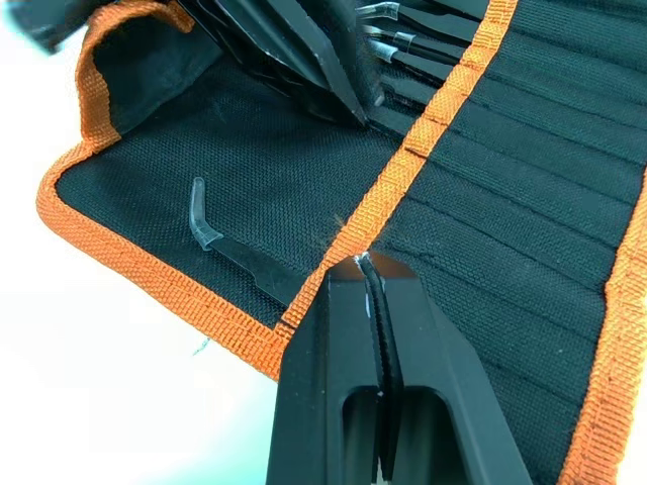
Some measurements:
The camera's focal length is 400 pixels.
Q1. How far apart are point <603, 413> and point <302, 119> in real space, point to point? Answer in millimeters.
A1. 118 mm

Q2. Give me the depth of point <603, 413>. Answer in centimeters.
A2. 8.4 cm

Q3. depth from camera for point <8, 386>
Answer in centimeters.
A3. 10.4 cm

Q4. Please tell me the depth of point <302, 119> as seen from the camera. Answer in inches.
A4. 5.4 in

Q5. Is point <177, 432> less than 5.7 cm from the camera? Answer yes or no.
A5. no

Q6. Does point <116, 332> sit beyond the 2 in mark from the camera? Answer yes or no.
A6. yes

